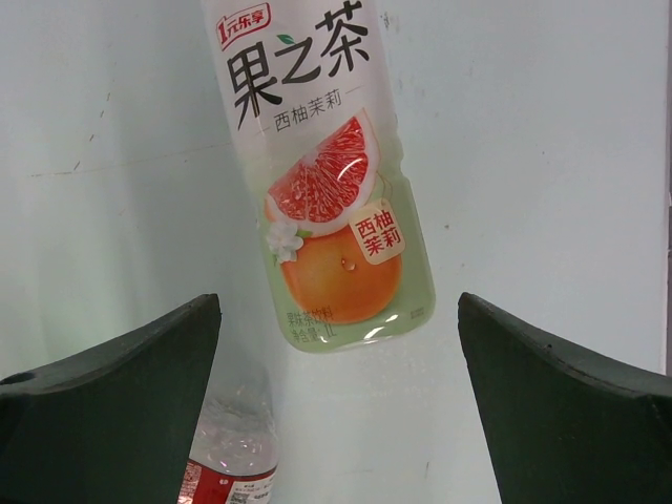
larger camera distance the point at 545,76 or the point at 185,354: point at 545,76
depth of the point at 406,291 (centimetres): 18.3
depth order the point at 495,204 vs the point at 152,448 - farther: point at 495,204
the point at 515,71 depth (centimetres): 25.0
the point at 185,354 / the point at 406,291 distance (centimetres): 10.0
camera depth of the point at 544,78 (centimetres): 25.1
